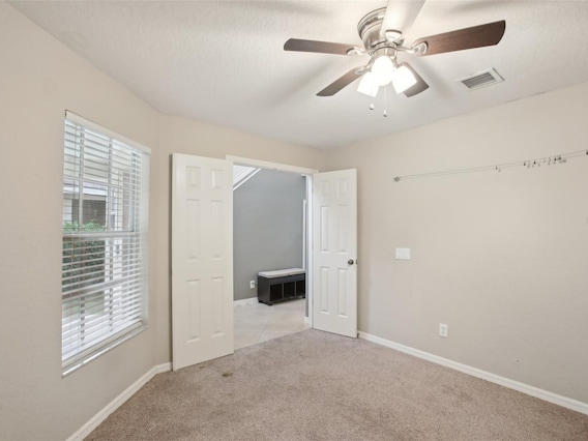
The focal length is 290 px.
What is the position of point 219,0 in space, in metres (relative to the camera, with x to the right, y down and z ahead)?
(-0.36, -1.08, 1.44)

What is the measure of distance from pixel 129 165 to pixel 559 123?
3504 millimetres

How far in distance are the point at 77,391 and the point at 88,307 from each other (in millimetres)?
509

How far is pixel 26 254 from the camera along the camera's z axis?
154 cm

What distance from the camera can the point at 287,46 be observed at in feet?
4.46

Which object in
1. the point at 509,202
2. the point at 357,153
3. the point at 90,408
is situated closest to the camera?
the point at 90,408

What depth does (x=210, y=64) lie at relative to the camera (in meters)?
1.98

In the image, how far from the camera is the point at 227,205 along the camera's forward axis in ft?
10.4

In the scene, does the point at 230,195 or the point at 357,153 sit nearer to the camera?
the point at 230,195

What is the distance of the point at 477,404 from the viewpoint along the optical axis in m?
2.29

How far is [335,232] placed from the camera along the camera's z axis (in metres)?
3.85

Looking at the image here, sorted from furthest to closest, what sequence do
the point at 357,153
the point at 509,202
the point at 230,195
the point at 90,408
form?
the point at 357,153, the point at 230,195, the point at 509,202, the point at 90,408

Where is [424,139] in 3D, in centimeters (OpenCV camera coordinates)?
(141, -87, 317)

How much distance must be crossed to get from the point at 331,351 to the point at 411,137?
8.34 ft

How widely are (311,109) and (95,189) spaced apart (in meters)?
1.88

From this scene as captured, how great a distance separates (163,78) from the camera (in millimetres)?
2168

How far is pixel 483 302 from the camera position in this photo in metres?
2.72

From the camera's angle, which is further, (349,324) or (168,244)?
(349,324)

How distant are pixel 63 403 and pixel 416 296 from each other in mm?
3077

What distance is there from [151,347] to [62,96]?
6.99ft

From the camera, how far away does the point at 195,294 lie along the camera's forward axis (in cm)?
295

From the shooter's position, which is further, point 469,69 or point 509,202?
point 509,202

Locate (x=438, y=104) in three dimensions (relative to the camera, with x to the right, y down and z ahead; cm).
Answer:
(129, -104, 263)
